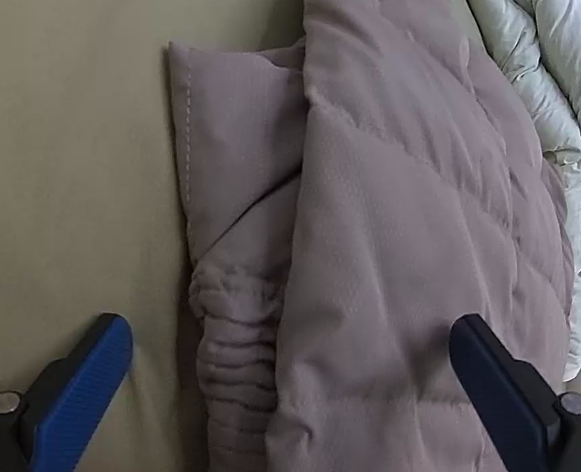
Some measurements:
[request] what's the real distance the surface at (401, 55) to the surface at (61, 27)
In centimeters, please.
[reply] 12.5cm
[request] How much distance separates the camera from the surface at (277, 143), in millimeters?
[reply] It's about 128mm away.
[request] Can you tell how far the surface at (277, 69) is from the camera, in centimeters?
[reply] It's 13.4cm away.
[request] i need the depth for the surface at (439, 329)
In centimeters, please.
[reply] 12.0cm or so.
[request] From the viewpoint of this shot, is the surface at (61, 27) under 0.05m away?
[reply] no
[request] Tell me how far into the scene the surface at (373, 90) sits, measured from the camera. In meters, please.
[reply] 0.127m, roughly.
